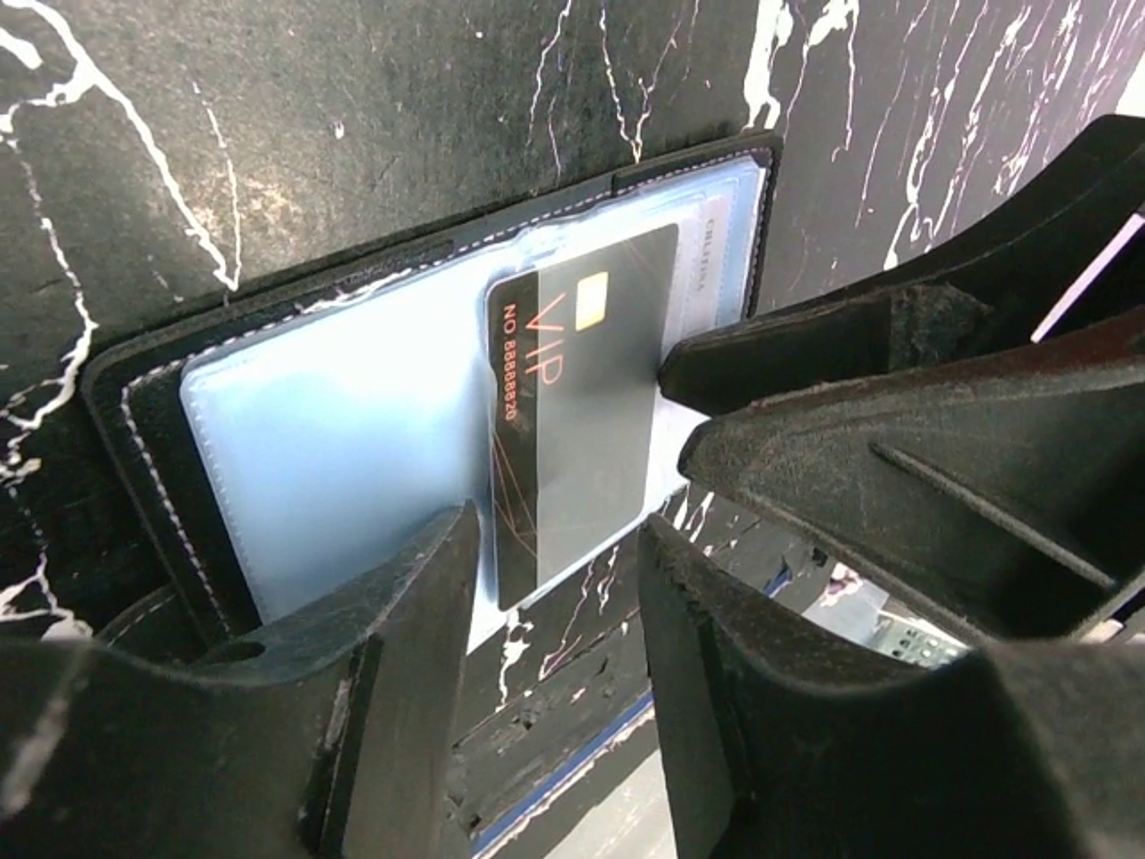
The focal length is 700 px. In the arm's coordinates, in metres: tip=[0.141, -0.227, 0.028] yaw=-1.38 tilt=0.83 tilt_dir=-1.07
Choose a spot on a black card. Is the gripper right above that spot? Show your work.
Black card: at (578, 323)
Going straight down, the gripper lands at: (517, 500)
Gap right in the image ≈ 0.017 m
Gap up in the image ≈ 0.037 m
Image right, in the arm's axes = (cos(yaw), sin(yaw)) = (cos(-1.38), sin(-1.38)) = (0.190, -0.982)
Image up, in the arm's axes = (-sin(yaw), cos(yaw)) = (0.982, 0.190)
Move = gap right * image right + gap up * image up = 0.017 * (0.190, -0.982) + 0.037 * (0.982, 0.190) = (0.040, -0.010) m
New position = tip + move = (0.141, -0.227) + (0.040, -0.010) = (0.181, -0.237) m
Distance to move = sqrt(0.040^2 + (-0.010)^2) = 0.041 m
Lined up (within 0.02 m)? 0.041 >= 0.02, so no
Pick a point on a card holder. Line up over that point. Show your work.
Card holder: at (276, 478)
Going straight down, the gripper lands at: (517, 500)
Gap right in the image ≈ -0.047 m
Gap up in the image ≈ 0.034 m
Image right, in the arm's axes = (cos(yaw), sin(yaw)) = (cos(-1.38), sin(-1.38)) = (0.190, -0.982)
Image up, in the arm's axes = (-sin(yaw), cos(yaw)) = (0.982, 0.190)
Move = gap right * image right + gap up * image up = -0.047 * (0.190, -0.982) + 0.034 * (0.982, 0.190) = (0.024, 0.053) m
New position = tip + move = (0.141, -0.227) + (0.024, 0.053) = (0.165, -0.174) m
Distance to move = sqrt(0.024^2 + 0.053^2) = 0.058 m
Already lined up (within 0.02 m)? 0.058 >= 0.02, so no
